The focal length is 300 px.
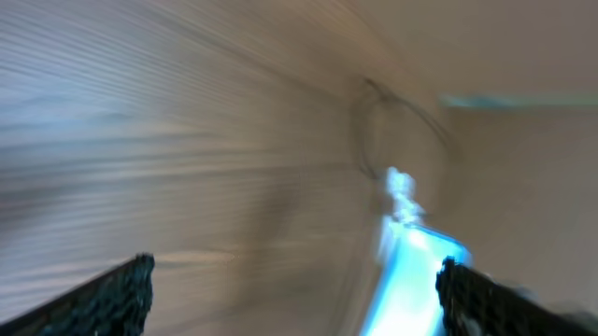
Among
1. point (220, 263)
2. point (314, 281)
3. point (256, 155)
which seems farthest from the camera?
point (314, 281)

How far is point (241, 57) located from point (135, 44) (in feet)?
0.427

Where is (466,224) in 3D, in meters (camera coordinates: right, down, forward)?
(0.502, 0.168, 0.908)

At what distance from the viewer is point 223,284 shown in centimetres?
36.1

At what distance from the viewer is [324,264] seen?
562 millimetres

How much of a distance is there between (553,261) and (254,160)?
2.820ft

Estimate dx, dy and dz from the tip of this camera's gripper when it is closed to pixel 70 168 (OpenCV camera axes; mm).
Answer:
(-174, -34, 134)

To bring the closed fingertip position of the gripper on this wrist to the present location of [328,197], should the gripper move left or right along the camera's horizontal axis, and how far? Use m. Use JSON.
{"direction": "right", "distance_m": 0.054}

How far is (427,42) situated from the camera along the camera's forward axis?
0.604 meters

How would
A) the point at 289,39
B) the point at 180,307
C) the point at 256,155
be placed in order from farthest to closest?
1. the point at 289,39
2. the point at 256,155
3. the point at 180,307

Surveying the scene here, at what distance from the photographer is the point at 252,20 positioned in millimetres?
382

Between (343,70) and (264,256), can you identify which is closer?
(264,256)

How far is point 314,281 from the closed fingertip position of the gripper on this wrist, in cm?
46.9

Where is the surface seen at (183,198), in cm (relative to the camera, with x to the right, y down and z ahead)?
(-11.9, 3.1, 31.2)

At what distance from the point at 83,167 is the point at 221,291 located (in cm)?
20.7

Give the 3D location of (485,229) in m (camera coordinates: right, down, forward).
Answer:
(0.543, 0.177, 0.880)

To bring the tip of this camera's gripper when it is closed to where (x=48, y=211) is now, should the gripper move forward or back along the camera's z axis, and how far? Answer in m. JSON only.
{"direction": "forward", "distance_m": 0.124}

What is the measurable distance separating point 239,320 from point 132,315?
34.0 centimetres

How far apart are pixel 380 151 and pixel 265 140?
1.328ft

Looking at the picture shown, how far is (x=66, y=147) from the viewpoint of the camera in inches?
8.93

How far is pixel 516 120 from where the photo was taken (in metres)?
0.881

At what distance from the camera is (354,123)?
2.084 feet

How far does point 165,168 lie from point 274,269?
226 millimetres

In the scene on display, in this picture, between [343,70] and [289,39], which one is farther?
[343,70]

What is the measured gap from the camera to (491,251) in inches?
33.91

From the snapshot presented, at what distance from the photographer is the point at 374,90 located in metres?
0.688
